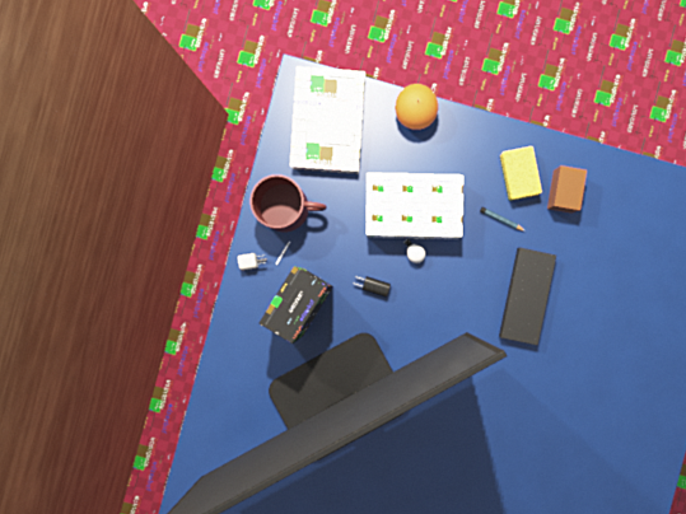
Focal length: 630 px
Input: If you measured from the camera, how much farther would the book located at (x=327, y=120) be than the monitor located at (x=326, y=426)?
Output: roughly 26.9 cm
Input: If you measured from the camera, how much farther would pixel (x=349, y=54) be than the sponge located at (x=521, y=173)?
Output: roughly 78.5 cm
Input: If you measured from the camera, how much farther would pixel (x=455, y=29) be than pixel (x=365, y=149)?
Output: roughly 72.3 cm
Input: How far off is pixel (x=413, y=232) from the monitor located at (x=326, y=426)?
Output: roughly 38.8 cm
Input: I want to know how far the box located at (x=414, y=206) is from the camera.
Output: roughly 111.2 cm
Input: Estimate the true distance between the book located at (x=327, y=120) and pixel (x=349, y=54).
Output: roughly 83.8 cm
